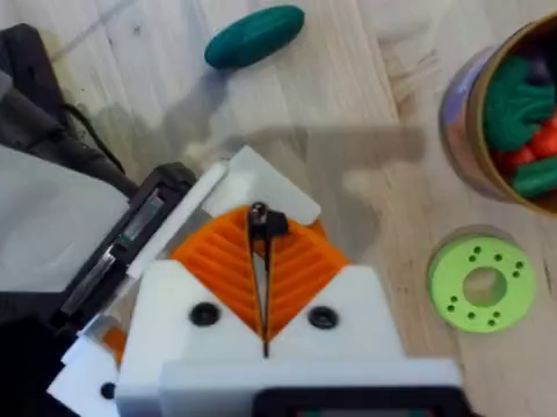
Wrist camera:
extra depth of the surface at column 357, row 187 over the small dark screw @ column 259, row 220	208 millimeters
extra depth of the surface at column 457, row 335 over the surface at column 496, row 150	80 millimeters
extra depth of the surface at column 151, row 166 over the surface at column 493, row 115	78 millimeters
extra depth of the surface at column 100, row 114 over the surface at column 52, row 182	218 millimeters
